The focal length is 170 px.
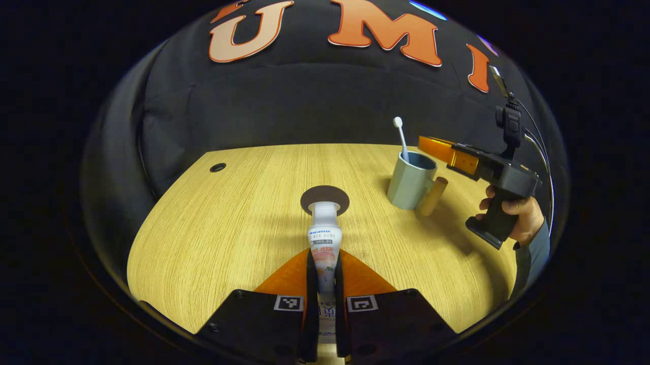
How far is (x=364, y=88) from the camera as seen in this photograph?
461mm

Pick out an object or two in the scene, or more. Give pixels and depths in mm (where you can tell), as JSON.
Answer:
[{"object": "grey-blue sleeve", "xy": [533, 253]}, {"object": "cup", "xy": [409, 181], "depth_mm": 298}, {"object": "toothpaste", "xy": [325, 238], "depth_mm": 118}]

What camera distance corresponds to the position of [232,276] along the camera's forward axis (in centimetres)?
21.3

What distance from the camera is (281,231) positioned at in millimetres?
304

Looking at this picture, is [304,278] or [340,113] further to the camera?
[340,113]

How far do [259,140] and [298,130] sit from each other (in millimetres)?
167

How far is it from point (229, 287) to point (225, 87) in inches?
27.31

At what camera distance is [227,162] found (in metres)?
0.539

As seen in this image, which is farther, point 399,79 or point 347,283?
point 399,79

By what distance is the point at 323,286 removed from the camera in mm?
97

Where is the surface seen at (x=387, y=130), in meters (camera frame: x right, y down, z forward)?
(0.242, -0.248, 0.568)

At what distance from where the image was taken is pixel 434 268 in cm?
21.6

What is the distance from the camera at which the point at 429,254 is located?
244 mm

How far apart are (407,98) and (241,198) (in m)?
0.670

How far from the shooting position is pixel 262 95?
465 millimetres

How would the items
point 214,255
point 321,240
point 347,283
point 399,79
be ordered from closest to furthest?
point 347,283, point 321,240, point 214,255, point 399,79

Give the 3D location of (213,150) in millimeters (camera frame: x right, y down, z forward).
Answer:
(-509, -182, 589)

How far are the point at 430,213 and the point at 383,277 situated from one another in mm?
209
